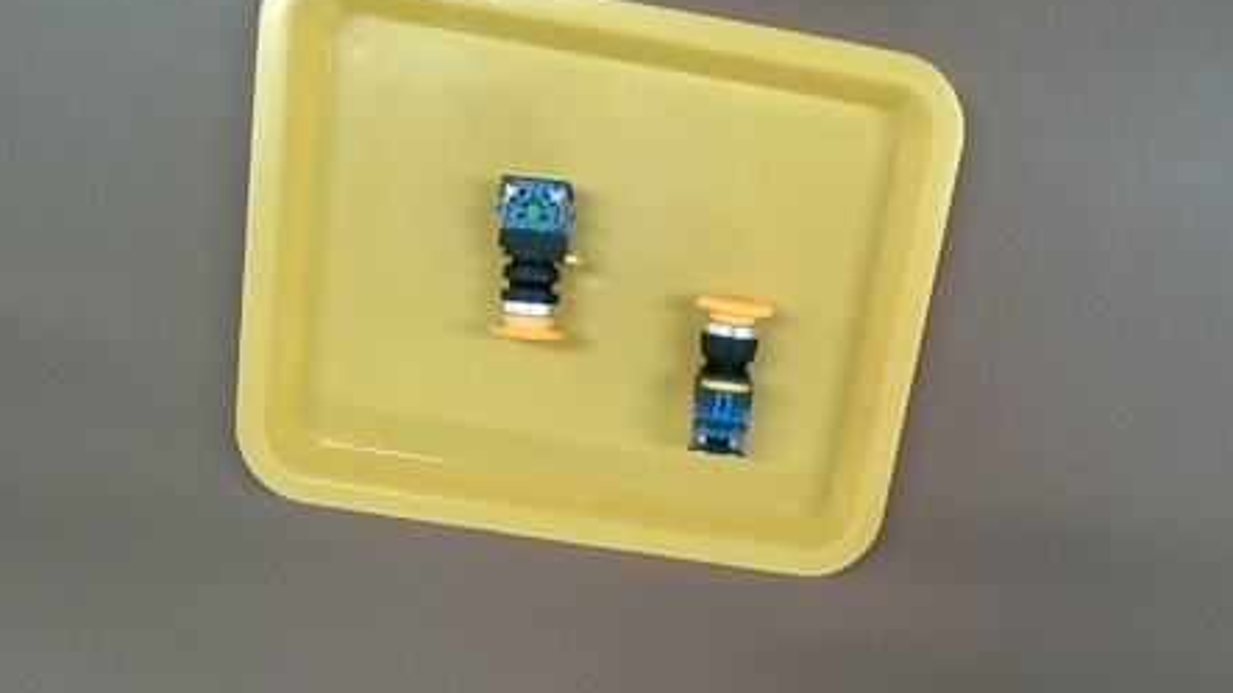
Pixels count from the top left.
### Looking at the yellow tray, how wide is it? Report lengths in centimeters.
I'd put it at 33.1 cm.

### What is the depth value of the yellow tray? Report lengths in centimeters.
I'd estimate 54.2 cm.

